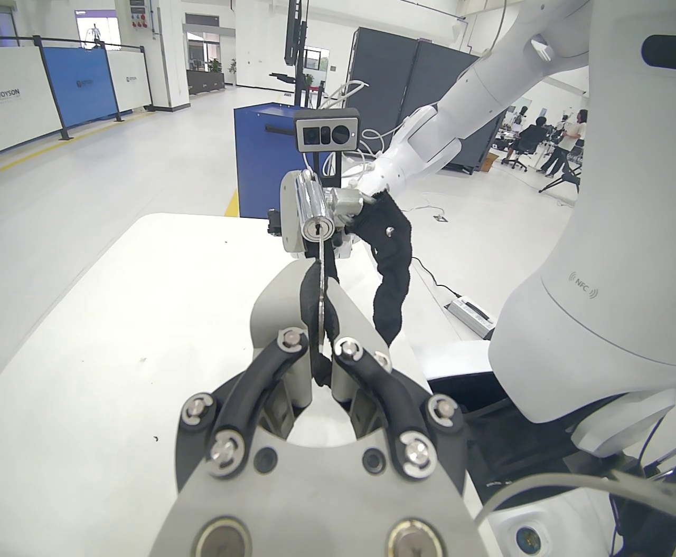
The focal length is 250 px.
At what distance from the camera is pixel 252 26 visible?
197.61 inches

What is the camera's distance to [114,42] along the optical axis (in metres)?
3.636

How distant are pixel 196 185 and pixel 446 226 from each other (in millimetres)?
2435

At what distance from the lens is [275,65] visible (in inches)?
213.55

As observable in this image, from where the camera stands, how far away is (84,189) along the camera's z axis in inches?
79.72

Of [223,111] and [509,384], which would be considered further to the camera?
[223,111]

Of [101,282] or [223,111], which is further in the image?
[223,111]

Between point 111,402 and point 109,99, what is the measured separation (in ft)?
17.045

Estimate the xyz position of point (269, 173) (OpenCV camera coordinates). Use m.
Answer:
(-0.241, -0.484, 1.114)

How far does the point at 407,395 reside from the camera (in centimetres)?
7.4

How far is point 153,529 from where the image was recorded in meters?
0.215

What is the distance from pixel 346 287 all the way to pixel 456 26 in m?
7.345

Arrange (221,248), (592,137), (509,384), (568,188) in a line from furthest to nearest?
1. (568,188)
2. (221,248)
3. (509,384)
4. (592,137)

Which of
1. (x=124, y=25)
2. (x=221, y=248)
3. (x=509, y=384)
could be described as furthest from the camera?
(x=124, y=25)

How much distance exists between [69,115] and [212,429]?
473.2 cm

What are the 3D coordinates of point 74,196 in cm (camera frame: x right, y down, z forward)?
(-202.2, -70.5, 192.4)

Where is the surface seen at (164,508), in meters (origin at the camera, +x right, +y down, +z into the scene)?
(-0.155, 0.220, 0.228)

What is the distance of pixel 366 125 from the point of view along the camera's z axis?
3405 mm

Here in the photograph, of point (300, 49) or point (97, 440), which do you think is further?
point (300, 49)

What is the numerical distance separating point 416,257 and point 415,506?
206.3 centimetres

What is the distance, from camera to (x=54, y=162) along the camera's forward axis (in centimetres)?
240.7

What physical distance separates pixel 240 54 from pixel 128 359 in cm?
736.5

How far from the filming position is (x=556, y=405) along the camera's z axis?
0.329 meters
